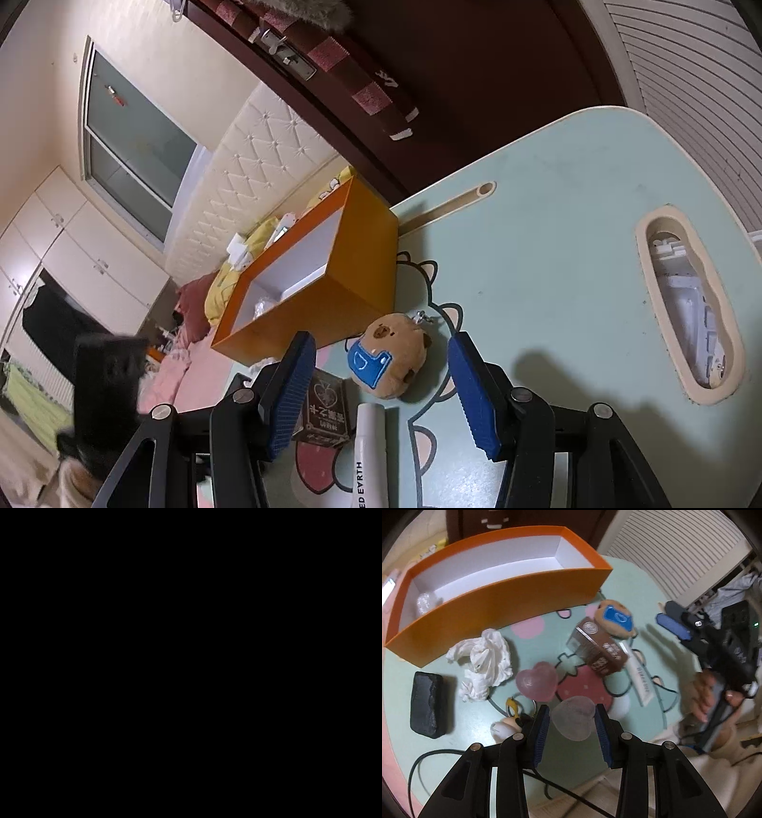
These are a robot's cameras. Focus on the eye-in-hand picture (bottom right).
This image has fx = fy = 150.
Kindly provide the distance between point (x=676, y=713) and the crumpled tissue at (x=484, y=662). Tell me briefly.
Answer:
Best guess: 10.6 inches.
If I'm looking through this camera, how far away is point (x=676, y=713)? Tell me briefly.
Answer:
Somewhere near 7.4 inches.
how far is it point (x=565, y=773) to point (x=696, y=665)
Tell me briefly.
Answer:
Estimated: 13.6 inches.
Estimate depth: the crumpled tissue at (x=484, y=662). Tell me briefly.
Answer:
4.2 inches, roughly.
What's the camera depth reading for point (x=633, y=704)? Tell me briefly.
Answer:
Close to 6.7 inches.
